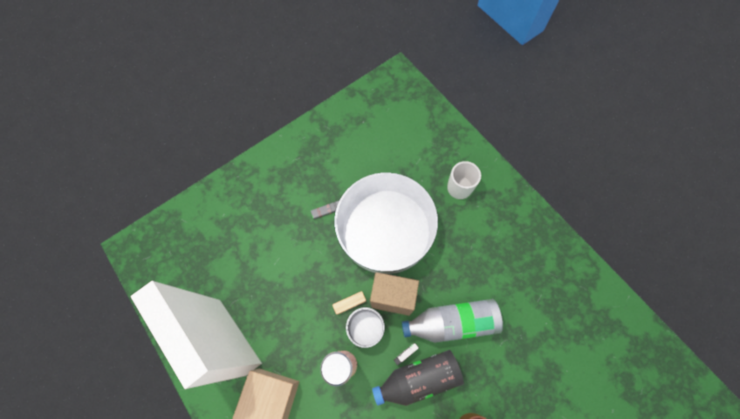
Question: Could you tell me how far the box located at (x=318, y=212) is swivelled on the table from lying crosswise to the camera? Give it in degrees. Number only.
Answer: 20

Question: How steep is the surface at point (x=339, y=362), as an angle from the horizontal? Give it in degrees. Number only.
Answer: 0

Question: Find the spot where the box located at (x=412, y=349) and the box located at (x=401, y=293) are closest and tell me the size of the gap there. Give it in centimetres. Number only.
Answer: 5.4

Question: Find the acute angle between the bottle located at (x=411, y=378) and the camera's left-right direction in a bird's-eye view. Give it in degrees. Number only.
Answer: 19

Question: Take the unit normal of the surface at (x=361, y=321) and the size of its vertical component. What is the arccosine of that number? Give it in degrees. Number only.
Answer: 0

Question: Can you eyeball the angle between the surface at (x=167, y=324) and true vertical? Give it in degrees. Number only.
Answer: 90

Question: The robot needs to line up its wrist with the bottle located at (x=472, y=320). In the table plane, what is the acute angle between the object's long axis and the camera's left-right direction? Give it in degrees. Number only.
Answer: 8

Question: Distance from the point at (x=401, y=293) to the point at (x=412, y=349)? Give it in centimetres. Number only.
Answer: 13.8

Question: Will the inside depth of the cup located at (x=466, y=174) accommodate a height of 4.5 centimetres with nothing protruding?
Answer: Yes.

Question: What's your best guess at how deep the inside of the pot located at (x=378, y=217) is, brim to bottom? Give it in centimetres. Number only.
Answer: 7.8

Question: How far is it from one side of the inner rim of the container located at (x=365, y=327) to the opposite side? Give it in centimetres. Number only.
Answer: 6.8

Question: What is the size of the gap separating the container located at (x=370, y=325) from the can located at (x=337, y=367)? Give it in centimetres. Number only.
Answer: 2.0

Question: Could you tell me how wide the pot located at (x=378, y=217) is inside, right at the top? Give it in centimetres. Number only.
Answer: 20.1

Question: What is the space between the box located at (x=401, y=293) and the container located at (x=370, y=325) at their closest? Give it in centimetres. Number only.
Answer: 0.7

